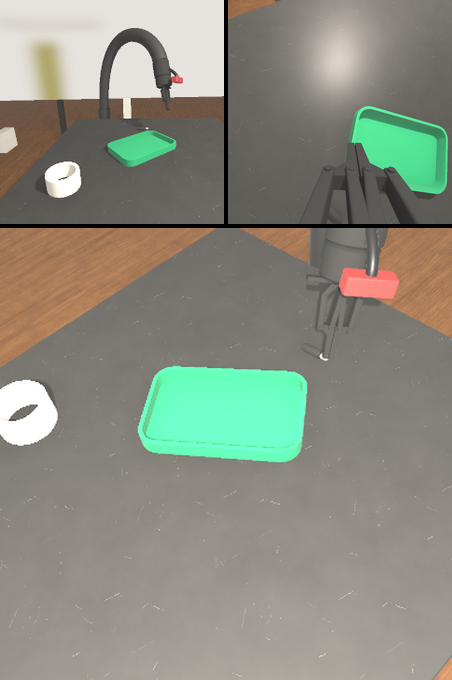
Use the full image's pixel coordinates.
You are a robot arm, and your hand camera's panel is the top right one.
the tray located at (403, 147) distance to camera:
10.5 inches.
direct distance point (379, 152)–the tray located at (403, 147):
2.7 inches.
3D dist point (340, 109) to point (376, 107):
3.8 inches.
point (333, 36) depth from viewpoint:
11.4 inches.
